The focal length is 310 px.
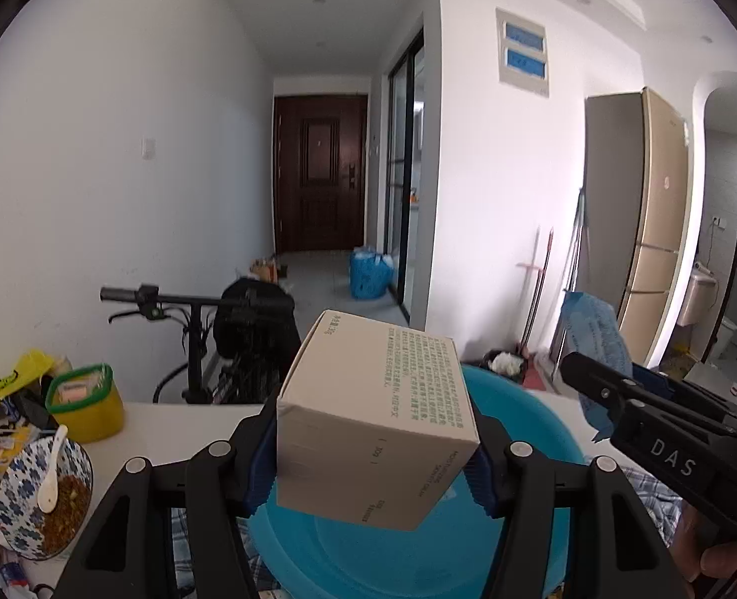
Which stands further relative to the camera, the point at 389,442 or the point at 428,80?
the point at 428,80

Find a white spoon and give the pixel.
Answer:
(51, 476)

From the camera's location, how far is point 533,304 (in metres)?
1.510

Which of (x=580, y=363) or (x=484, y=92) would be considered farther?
(x=484, y=92)

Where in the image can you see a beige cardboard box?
(375,421)

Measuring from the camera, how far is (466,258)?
151.9 cm

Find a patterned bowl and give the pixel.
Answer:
(15, 481)

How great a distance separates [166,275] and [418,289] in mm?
1331

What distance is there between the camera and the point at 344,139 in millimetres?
3631

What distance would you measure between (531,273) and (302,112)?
344.3cm

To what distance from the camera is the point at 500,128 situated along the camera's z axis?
1257 millimetres

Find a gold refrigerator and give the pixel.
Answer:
[654,210]

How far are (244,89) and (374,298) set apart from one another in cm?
227.7

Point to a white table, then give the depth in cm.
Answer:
(170,421), 39.6 cm

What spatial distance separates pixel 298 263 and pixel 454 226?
2.648 metres

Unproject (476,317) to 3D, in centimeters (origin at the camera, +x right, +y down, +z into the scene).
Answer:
(61.2, 9.8, 166.3)

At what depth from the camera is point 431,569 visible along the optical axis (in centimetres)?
21.9

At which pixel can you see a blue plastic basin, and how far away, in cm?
(530, 421), 31.4 cm

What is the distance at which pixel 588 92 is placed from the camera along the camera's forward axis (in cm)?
116.1

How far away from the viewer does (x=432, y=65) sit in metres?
1.216

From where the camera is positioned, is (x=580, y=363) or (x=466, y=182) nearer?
(x=580, y=363)

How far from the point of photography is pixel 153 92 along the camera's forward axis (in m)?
0.816

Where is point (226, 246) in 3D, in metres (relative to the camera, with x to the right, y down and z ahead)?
(-1.042, -0.393, 2.074)
